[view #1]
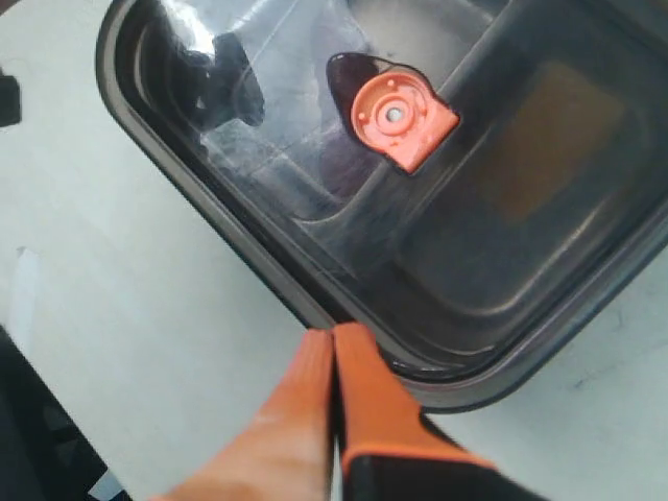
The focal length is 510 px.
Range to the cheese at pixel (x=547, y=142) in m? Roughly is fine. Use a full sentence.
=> Seen from the camera, the cheese at pixel (x=547, y=142) lies at a depth of 0.24 metres.
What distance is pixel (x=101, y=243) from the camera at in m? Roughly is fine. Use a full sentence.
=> The scene depth at pixel (x=101, y=243) is 0.32 metres.
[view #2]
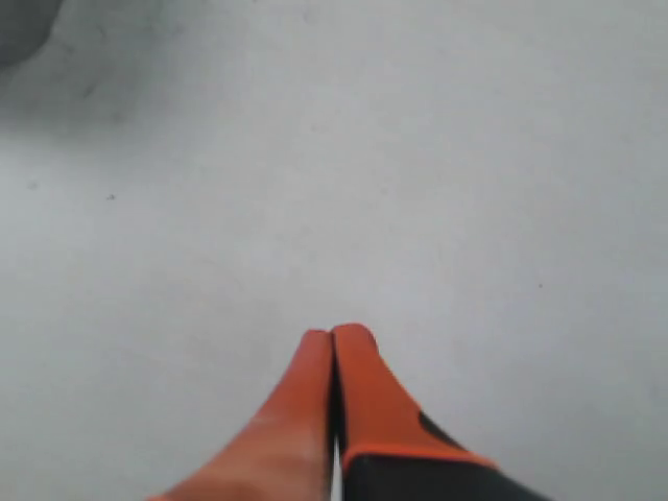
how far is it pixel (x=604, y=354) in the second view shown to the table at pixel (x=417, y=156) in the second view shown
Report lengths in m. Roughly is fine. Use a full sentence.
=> Taking depth into account, pixel (x=604, y=354) in the second view shown and the table at pixel (x=417, y=156) in the second view shown are 0.14 metres apart.
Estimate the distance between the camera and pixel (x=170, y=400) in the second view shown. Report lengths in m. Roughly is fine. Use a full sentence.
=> The depth of pixel (x=170, y=400) in the second view shown is 0.25 metres.
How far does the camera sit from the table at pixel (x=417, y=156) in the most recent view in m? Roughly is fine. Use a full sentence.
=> Along the camera's viewing axis, the table at pixel (x=417, y=156) in the most recent view is 0.27 metres out.
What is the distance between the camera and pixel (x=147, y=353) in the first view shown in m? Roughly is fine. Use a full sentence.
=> The range from the camera to pixel (x=147, y=353) in the first view shown is 0.30 metres.
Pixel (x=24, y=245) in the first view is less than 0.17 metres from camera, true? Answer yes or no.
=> no
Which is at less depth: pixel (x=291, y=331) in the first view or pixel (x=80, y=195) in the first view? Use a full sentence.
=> Between pixel (x=291, y=331) in the first view and pixel (x=80, y=195) in the first view, the one closer to the camera is pixel (x=291, y=331) in the first view.
